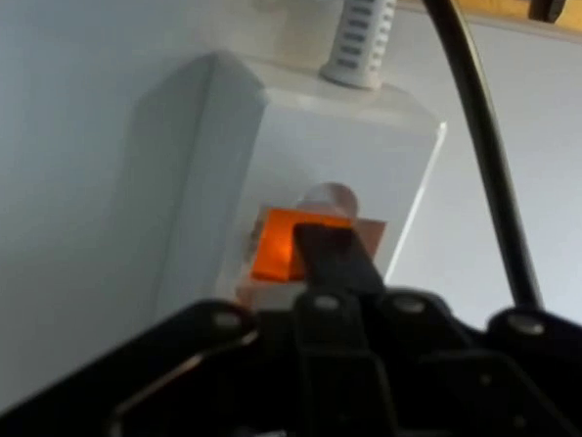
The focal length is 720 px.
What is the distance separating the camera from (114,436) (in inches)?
3.67

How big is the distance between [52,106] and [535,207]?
15.5 centimetres

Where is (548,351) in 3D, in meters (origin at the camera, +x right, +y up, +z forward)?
(0.040, -0.021, 0.121)

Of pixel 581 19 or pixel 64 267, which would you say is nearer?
pixel 64 267

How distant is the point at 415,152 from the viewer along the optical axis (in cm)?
16.8

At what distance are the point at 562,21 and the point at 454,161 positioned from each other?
3.141 ft

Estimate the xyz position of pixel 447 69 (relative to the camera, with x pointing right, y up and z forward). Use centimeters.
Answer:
(4.4, 4.3, 21.0)

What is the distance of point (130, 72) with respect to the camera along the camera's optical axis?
0.602ft

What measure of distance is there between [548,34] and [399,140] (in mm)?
79

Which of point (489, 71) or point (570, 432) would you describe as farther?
point (489, 71)

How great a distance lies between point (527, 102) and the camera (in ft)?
0.73

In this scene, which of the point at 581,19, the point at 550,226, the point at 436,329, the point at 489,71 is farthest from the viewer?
the point at 581,19

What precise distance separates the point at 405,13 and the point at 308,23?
0.03 meters

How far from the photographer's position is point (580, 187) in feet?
0.80

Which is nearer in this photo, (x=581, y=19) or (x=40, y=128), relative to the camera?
(x=40, y=128)

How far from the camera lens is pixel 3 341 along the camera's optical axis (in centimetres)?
20.8

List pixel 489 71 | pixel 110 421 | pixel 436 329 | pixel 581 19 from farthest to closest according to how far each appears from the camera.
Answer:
1. pixel 581 19
2. pixel 489 71
3. pixel 436 329
4. pixel 110 421

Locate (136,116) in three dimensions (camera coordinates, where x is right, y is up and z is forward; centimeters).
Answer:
(-4.2, 2.8, 18.9)

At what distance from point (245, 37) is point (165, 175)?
0.04 metres

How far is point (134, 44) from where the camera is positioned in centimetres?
18.1

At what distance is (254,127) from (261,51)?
42mm

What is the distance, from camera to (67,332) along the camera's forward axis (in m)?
0.21

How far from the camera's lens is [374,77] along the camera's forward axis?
17.5 centimetres
